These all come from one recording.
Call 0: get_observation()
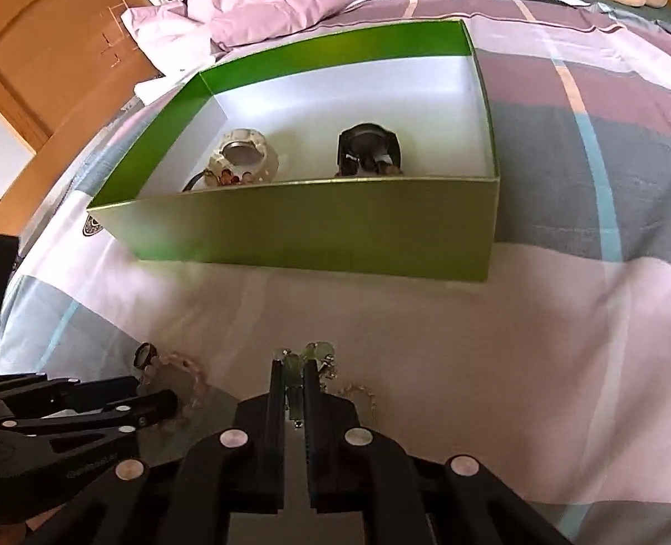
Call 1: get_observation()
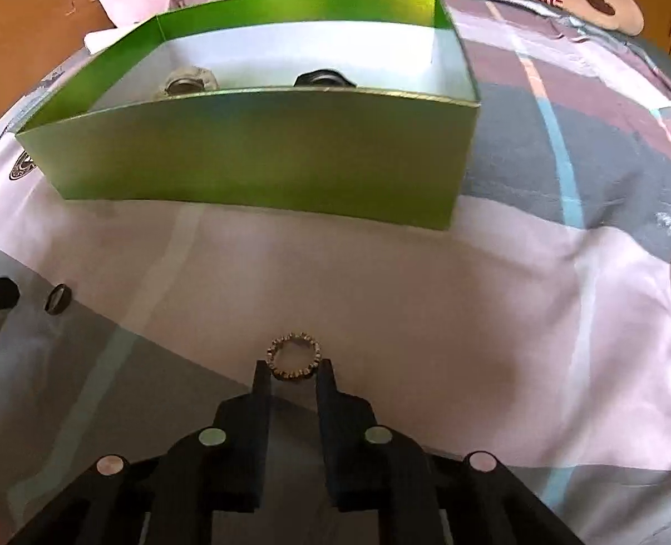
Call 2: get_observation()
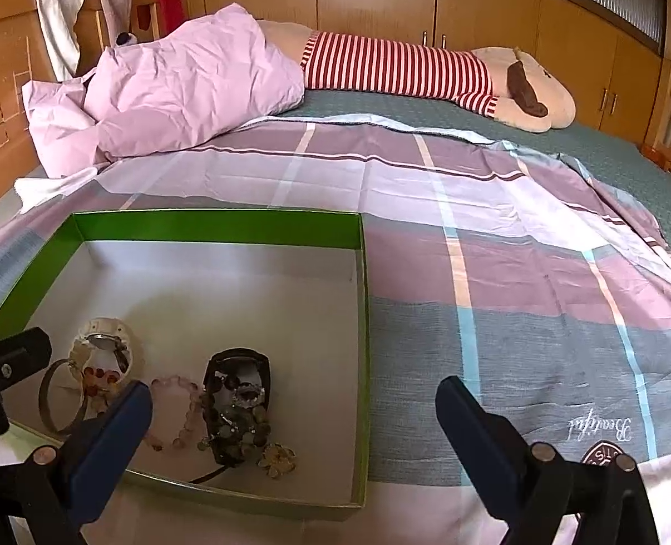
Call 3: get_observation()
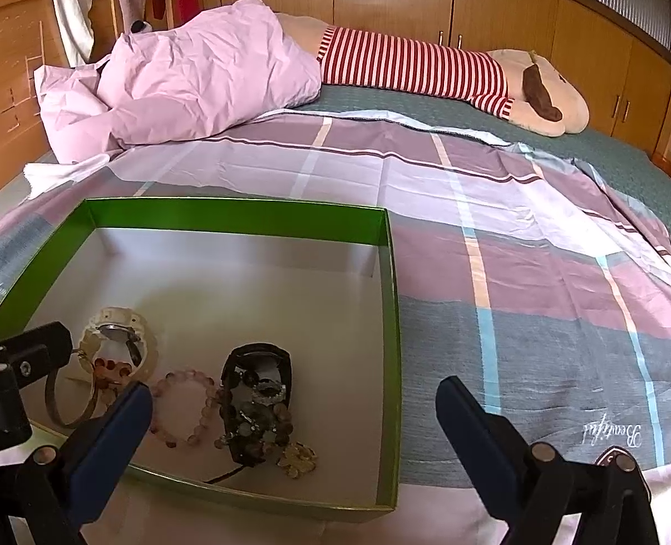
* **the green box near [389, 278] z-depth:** 20.8 centimeters.
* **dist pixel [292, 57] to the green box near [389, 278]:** 56.7 centimeters.
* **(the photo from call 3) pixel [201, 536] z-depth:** 14.1 centimeters.
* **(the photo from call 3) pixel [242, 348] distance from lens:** 20.4 centimeters.
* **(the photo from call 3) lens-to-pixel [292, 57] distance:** 57.1 centimeters.
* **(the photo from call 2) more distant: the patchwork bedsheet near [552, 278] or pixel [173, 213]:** The patchwork bedsheet near [552, 278].
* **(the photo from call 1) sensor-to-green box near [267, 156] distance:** 14.4 centimeters.
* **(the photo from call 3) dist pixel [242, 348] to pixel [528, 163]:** 56.4 centimeters.
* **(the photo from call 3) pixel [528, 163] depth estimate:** 51.6 centimeters.
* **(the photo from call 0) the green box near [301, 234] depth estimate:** 17.5 centimeters.
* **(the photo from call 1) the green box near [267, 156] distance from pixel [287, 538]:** 15.6 centimeters.
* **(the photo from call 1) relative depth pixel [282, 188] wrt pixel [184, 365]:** 2.7 centimeters.
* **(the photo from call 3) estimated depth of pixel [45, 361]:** 9.0 centimeters.
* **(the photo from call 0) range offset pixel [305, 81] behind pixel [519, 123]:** 7.1 centimeters.
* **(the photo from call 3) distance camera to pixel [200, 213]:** 26.1 centimeters.
